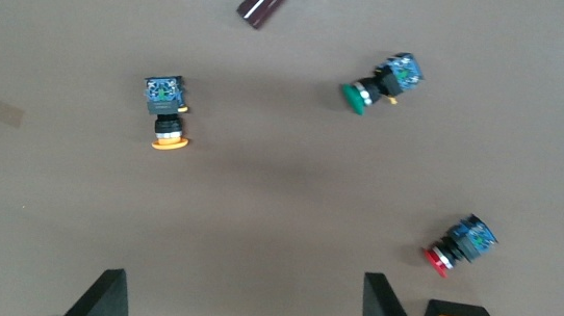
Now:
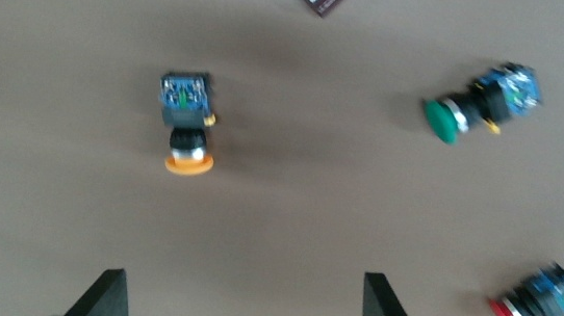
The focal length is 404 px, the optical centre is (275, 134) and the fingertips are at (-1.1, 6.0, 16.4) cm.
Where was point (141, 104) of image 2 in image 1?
[132, 102]
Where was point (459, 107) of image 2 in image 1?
[364, 87]
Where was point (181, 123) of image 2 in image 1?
[161, 110]
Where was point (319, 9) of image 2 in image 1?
[254, 24]
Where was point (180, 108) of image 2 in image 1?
[160, 100]
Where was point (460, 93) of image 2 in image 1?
[367, 77]
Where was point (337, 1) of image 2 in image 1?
[266, 17]
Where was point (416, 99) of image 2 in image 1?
[336, 85]
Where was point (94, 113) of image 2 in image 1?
[99, 111]
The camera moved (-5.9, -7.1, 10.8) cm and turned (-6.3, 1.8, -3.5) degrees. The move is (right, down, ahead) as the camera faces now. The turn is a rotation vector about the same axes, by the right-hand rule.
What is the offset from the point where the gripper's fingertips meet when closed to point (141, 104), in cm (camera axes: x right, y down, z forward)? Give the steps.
Match in image 1: (132, 102)
Lens distortion: small
With the camera's turn undone = (132, 102) rotated by (6.3, -1.8, 3.5) degrees = (119, 47)
Disparity in y = 47 − 104 = -57 px
Pixels from centre = 47 − 134 = -87 px
Depth = (focal length × move down − pixels from centre × move ahead) / disparity = (404 × (-7.1) − (-87) × 10.8) / (-57) = (-2868.4 − (-939.6)) / (-57) = -1928.8 / (-57) = 33.8 cm
Right of the camera = (x − centre x) × depth / focal length = (141 − 275) × 33.8 / 404 = -11.2 cm
Down from the camera = (y − centre y) × depth / focal length = (104 − 134) × 33.8 / 404 = -2.5 cm
From the fingertips = (right, down, depth) − fingertips = (-11.2, -2.5, 33.8) − (-1.1, 6.0, 16.4) = (-10.1, -8.5, 17.4) cm
Between the fingers? no
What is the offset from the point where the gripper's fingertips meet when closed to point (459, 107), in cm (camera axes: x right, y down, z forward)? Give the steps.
Match in image 1: (364, 87)
Lens distortion: small
With the camera's turn undone = (364, 87) rotated by (6.3, -1.8, 3.5) degrees = (356, 47)
Disparity in x = 356 − 459 = -103 px
Pixels from centre = 356 − 275 = 81 px
Depth = (focal length × move right − pixels from centre × move ahead) / disparity = (404 × (-5.9) − 81 × 10.8) / (-103) = (-2383.6 − 874.8) / (-103) = -3258.4 / (-103) = 31.6 cm
Right of the camera ≈ 14.6 cm
Down from the camera ≈ -2.1 cm
From the fingertips = (right, down, depth) − fingertips = (14.6, -2.1, 31.6) − (-1.1, 6.0, 16.4) = (15.7, -8.1, 15.2) cm
Between the fingers? no
